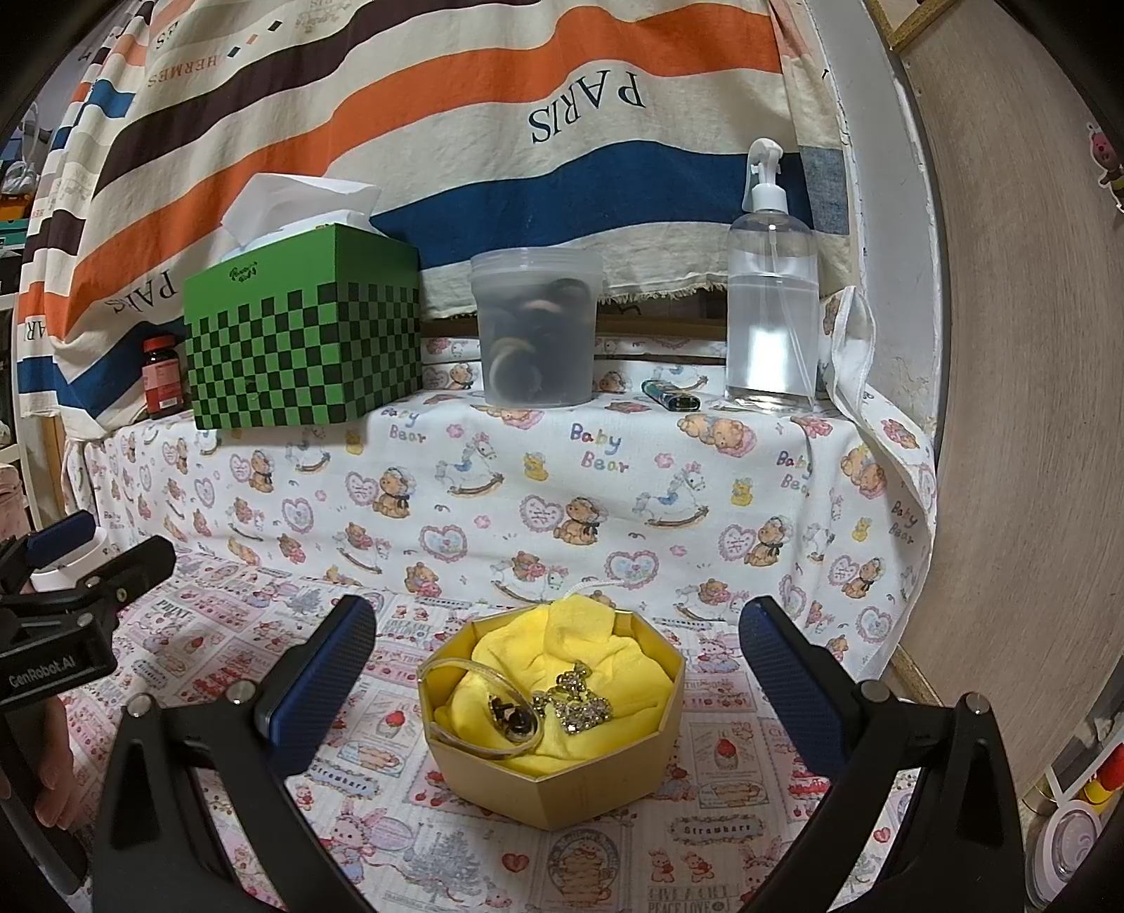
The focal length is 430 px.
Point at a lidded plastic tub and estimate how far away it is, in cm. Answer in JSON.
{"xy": [534, 327], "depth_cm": 26.2}
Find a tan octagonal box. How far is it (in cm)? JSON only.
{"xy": [563, 779], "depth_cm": 12.4}
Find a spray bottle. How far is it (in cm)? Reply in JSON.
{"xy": [770, 296], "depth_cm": 25.9}
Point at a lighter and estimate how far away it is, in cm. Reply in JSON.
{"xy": [671, 397], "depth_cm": 26.6}
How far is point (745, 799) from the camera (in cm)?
14.2
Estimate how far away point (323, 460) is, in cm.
28.5
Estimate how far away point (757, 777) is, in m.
0.154
